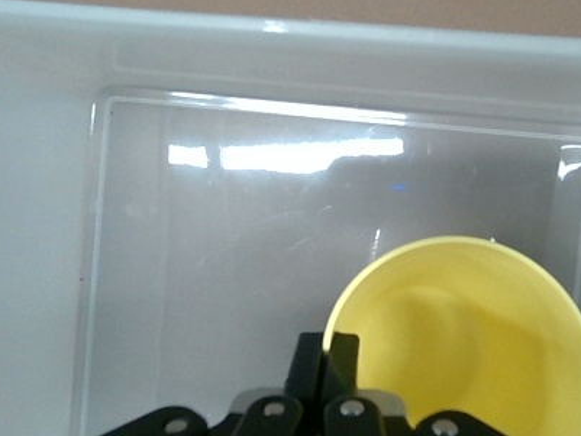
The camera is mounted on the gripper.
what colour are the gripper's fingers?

the gripper's fingers are black.

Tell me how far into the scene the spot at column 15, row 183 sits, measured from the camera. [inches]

8.8

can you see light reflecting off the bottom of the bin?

yes, there are bright reflections

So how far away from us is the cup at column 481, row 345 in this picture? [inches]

8.3

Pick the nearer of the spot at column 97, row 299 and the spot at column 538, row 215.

spot at column 538, row 215

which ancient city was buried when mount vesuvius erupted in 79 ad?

pompeii

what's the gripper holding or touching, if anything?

the rim of a yellow cup

